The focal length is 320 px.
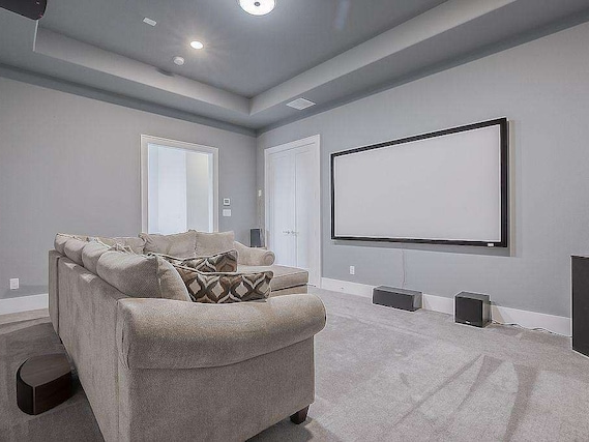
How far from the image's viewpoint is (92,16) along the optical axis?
3.13 meters

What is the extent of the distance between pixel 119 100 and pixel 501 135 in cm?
468

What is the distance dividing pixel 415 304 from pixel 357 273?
970 millimetres

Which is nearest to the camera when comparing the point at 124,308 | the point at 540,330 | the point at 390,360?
the point at 124,308

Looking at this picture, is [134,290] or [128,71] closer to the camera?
[134,290]

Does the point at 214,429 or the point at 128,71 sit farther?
the point at 128,71

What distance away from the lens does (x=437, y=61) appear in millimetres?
3634

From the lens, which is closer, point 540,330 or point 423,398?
point 423,398

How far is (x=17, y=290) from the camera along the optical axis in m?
3.66

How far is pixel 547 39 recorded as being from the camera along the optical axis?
297 cm

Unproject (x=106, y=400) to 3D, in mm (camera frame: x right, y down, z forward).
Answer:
(-771, 733, 1314)

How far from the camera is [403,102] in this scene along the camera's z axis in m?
4.01

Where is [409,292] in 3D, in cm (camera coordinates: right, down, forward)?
(134, 84, 380)

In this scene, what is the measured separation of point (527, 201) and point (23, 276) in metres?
5.43

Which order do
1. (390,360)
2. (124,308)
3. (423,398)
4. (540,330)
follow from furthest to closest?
(540,330) > (390,360) > (423,398) > (124,308)

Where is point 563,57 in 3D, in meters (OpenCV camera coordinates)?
(2.38, -1.45, 2.89)

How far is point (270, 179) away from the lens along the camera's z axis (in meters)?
5.85

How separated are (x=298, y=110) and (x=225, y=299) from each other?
4.20m

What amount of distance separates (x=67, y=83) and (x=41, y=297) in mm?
2641

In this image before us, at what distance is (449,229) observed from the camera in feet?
11.7

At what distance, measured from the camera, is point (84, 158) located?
4.13 metres

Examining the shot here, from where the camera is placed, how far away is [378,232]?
4.24 m

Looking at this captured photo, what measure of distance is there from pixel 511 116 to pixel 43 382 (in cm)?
418
